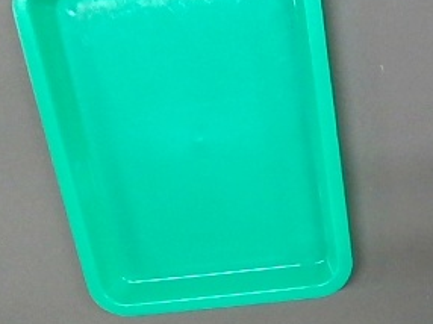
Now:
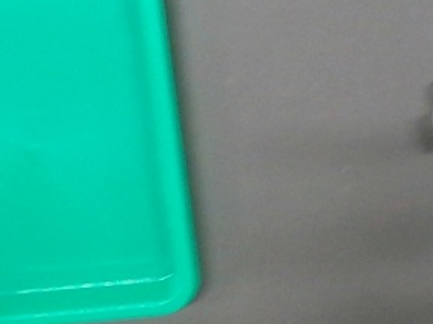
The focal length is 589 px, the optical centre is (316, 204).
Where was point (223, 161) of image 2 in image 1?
[376, 145]
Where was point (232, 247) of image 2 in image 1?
[385, 230]
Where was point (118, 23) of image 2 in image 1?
[279, 18]
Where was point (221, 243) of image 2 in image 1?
[375, 226]
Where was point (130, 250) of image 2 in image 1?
[289, 235]
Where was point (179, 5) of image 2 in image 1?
out of view
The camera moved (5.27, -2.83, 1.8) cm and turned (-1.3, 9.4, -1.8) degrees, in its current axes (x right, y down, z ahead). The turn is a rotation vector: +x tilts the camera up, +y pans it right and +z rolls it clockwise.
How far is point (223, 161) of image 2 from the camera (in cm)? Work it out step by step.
In image 1: (376, 145)
Lens distortion: small
Corrected for the turn = (376, 145) rotated by (1.3, -9.4, 1.8) degrees = (281, 132)
Parallax in x = 281 − 223 = 58 px
Pixels from centre = 281 − 316 = -35 px
Depth = (focal length × move right − pixels from centre × move ahead) / parallax = (589 × 5.27 − (-35) × 1.8) / 58 = (3104.03 − (-63)) / 58 = 3167.03 / 58 = 54.6 cm
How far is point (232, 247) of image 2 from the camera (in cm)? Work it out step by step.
In image 1: (385, 230)
Lens distortion: small
Corrected for the turn = (385, 230) rotated by (1.3, -9.4, 1.8) degrees = (287, 217)
Parallax in x = 287 − 232 = 55 px
Pixels from centre = 287 − 316 = -29 px
Depth = (focal length × move right − pixels from centre × move ahead) / parallax = (589 × 5.27 − (-29) × 1.8) / 55 = (3104.03 − (-52.2)) / 55 = 3156.23 / 55 = 57.4 cm
